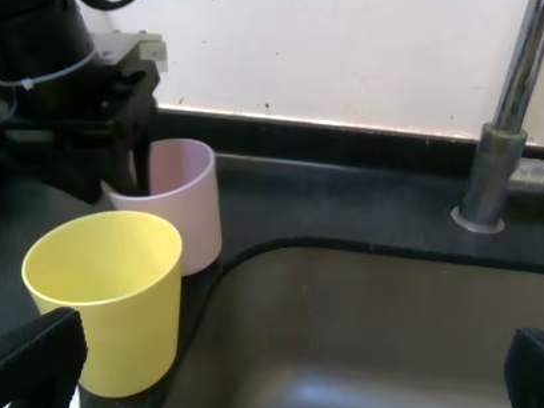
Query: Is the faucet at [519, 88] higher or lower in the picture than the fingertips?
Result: Higher
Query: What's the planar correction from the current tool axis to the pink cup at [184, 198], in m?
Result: Left: 0.077 m, down: 0.067 m
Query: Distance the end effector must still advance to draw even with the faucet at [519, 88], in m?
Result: Around 0.290 m
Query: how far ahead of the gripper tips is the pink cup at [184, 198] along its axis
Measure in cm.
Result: Around 18.1 cm
